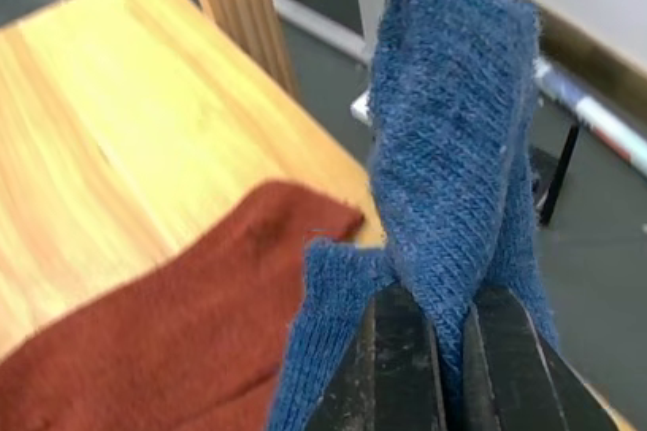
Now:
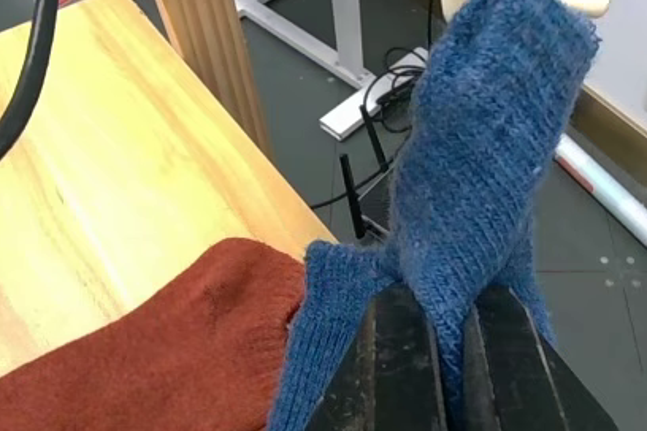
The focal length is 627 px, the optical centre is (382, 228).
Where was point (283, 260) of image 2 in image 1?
[321, 200]
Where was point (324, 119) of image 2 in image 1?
[354, 105]
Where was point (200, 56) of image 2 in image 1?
[231, 17]
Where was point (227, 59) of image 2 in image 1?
[257, 24]
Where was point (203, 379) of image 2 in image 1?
[250, 312]
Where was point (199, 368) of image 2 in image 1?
[245, 302]
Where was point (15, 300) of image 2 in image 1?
[66, 251]
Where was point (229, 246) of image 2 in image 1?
[268, 188]
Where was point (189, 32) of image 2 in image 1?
out of view
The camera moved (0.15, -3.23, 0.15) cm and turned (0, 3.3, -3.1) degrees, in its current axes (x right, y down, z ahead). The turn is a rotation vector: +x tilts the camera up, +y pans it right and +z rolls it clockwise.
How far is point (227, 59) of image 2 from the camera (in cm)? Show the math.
Same point in image 1: (257, 24)
Lens distortion: small
Without the rotation = (257, 24) rotated by (0, -3.3, 3.1) degrees = (230, 14)
Disparity in y = 14 - 59 = -45 px
Pixels from centre = 14 - 228 = -214 px
Depth = (focal length * move down - pixels from centre * move ahead) / disparity = (627 * (-3.23) - (-214) * 0.15) / (-45) = (-2025.21 - (-32.1)) / (-45) = -1993.11 / (-45) = 44.3 cm
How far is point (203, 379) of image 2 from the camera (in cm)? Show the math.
Same point in image 1: (250, 312)
Lens distortion: small
Without the rotation = (250, 312) rotated by (0, -3.3, 3.1) degrees = (207, 305)
Disparity in y = 305 - 379 = -74 px
Pixels from centre = 305 - 228 = 77 px
Depth = (focal length * move down - pixels from centre * move ahead) / disparity = (627 * (-3.23) - 77 * 0.15) / (-74) = (-2025.21 - 11.55) / (-74) = -2036.76 / (-74) = 27.5 cm
